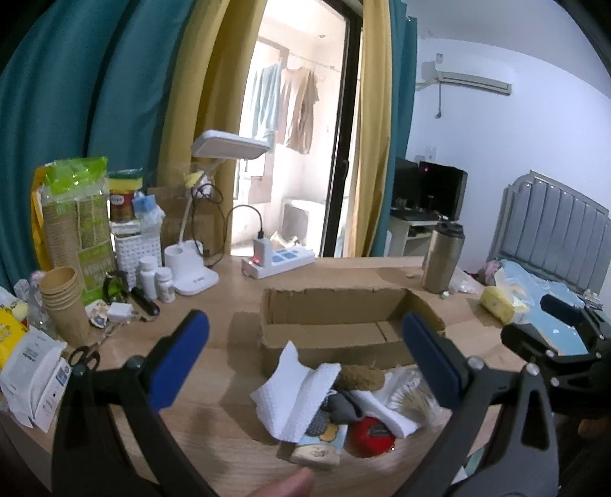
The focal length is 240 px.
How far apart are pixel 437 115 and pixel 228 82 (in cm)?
213.1

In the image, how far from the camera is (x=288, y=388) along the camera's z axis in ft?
0.646

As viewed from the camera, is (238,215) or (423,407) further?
(238,215)

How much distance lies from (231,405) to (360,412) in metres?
0.145

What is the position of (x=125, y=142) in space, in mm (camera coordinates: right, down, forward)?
(-481, -282, 446)

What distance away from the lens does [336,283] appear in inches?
20.88

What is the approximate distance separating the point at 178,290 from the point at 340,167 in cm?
118.6

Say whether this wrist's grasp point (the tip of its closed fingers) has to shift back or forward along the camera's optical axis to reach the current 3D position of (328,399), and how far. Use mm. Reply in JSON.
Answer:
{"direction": "forward", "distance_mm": 81}

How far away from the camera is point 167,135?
0.498 metres

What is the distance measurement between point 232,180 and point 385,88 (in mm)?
949

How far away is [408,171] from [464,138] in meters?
0.777

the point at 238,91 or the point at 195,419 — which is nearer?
the point at 195,419

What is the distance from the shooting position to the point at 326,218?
4.825 feet

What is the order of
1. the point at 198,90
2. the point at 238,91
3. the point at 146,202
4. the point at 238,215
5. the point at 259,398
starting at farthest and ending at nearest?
the point at 238,215 > the point at 238,91 > the point at 198,90 > the point at 146,202 > the point at 259,398

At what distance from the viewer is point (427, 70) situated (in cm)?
163.2

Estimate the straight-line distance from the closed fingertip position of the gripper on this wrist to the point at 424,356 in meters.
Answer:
0.072

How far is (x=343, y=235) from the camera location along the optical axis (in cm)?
153.0

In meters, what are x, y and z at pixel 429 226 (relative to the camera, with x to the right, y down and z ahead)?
(0.955, -0.158, 1.607)

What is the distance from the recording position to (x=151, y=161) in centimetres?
54.0

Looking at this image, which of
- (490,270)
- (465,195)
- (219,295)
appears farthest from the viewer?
(465,195)

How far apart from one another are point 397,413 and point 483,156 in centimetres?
229.5

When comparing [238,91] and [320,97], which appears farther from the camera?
[320,97]

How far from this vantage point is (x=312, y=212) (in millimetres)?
2517

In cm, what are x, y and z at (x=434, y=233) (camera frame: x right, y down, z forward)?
(30.3, -3.1, 48.3)

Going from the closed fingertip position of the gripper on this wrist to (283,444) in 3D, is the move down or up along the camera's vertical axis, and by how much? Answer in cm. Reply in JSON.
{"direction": "down", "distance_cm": 17.1}

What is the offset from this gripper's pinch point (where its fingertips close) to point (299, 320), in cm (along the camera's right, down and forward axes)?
(-0.7, 8.6, 24.1)

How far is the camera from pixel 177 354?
0.250ft
